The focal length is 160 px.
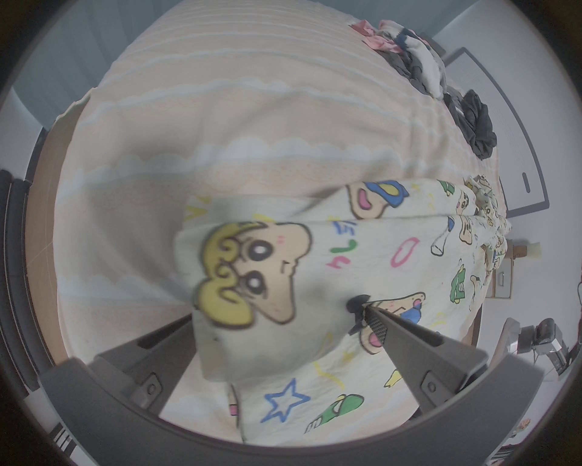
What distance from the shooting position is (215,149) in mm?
87

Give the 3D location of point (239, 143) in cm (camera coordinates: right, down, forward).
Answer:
(-3.3, -5.8, 9.1)

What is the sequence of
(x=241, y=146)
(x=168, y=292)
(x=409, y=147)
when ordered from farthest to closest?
1. (x=409, y=147)
2. (x=241, y=146)
3. (x=168, y=292)

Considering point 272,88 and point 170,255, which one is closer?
point 170,255

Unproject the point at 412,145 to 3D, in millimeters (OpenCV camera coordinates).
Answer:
(147, -106, 146)

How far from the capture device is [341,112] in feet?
0.395

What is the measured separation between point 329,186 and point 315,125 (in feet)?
0.178

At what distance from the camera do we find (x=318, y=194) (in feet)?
0.326

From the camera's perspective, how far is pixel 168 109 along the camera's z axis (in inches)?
3.18

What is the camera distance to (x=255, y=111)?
0.098 meters

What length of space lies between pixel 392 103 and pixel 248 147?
0.708 ft

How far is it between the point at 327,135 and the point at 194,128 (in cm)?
9.8

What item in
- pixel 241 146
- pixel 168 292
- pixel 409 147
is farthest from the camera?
pixel 409 147

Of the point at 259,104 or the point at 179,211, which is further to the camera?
the point at 259,104

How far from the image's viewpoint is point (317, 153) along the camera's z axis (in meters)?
0.105

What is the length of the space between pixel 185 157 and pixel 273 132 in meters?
0.061

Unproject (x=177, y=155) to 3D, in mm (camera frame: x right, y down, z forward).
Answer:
(-71, -49, 80)

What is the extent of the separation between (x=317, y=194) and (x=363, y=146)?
71mm

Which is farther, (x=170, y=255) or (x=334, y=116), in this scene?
(x=334, y=116)

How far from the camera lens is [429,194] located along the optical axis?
100 millimetres

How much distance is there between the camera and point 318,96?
0.384 ft

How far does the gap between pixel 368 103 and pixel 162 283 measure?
24.4 centimetres

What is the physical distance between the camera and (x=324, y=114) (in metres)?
0.114
